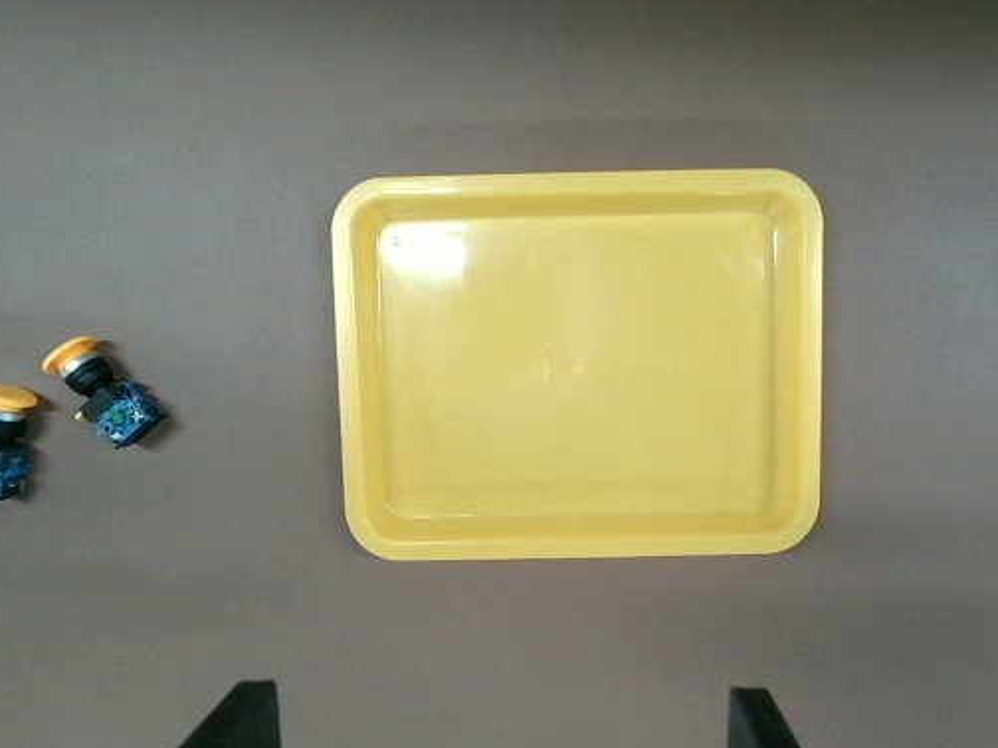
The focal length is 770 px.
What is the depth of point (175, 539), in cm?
57.1
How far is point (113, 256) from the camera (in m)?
0.55
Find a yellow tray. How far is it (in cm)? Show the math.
Pixel: (577, 363)
Edges: (338, 370), (823, 360)
Span in the image = sqrt((823 - 338)^2 + (370 - 360)^2) = 485 px
Physical span ≈ 33.9 cm
Depth = focal length * physical span / span in the image = 770 * 33.9 / 485 = 53.8 cm
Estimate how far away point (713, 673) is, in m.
0.58
